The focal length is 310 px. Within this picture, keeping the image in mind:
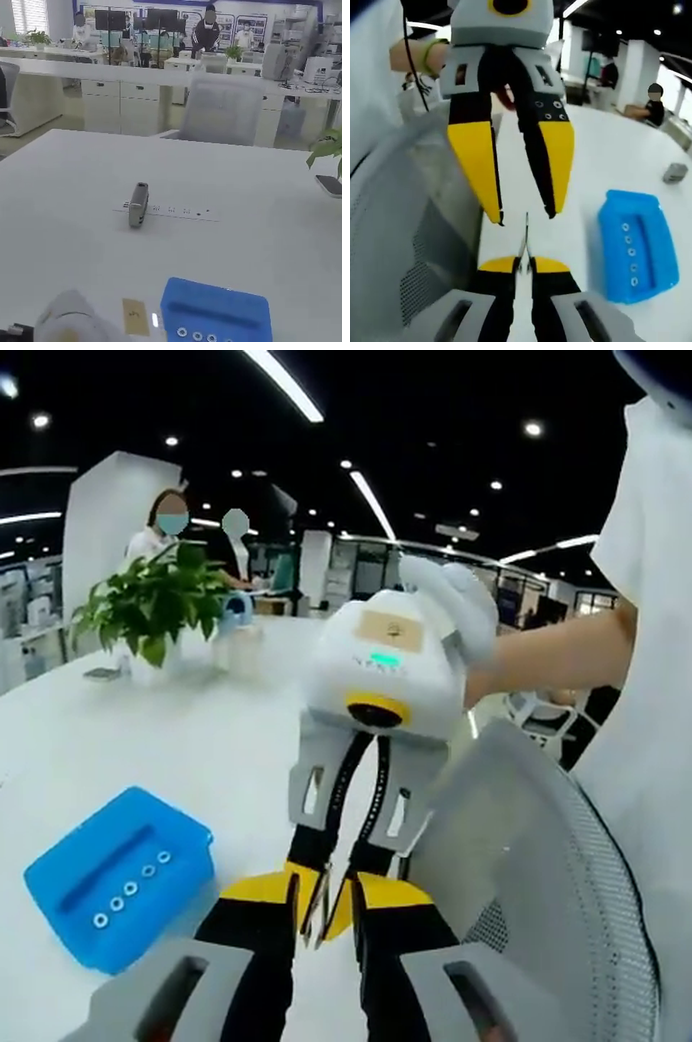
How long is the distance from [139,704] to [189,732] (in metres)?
0.185

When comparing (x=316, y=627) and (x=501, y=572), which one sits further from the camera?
(x=501, y=572)

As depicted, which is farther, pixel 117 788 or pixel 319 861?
pixel 117 788

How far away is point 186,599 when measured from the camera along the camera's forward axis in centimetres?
55.6

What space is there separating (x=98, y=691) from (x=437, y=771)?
78.0 centimetres

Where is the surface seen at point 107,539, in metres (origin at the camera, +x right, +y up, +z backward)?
(-2.035, 1.455, -1.787)

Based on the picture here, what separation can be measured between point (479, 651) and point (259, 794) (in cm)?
32.0

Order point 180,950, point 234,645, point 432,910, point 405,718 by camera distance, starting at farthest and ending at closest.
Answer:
point 234,645 > point 405,718 > point 432,910 > point 180,950

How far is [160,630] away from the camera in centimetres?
54.1

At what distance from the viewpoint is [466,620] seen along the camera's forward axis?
10.8 cm

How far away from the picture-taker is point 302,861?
0.477 ft

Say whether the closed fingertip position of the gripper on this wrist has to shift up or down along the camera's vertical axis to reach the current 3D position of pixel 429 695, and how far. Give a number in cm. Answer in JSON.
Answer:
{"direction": "up", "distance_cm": 7.0}

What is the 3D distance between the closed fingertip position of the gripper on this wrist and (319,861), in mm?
41

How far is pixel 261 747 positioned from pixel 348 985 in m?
0.357

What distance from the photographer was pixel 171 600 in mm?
536

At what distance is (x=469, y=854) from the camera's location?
0.252m

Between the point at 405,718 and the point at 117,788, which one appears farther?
the point at 117,788

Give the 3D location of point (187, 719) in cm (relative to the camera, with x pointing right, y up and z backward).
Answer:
(-28.7, -3.9, -50.1)

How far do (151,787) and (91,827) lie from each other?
0.435ft

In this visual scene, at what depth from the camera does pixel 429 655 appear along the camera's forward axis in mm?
107

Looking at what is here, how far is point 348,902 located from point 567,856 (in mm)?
164

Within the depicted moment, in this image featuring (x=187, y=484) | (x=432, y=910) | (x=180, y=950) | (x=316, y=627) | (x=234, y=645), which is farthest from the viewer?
(x=187, y=484)

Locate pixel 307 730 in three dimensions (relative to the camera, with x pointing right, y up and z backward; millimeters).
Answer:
(-21, -19, -165)

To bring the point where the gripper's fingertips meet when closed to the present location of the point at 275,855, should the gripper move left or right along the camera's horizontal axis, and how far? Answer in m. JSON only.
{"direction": "left", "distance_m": 0.066}

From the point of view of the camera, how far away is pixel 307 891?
0.138 metres

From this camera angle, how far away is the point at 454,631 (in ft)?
0.364

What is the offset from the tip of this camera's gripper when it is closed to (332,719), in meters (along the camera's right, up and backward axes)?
(-0.003, 0.057, -0.041)
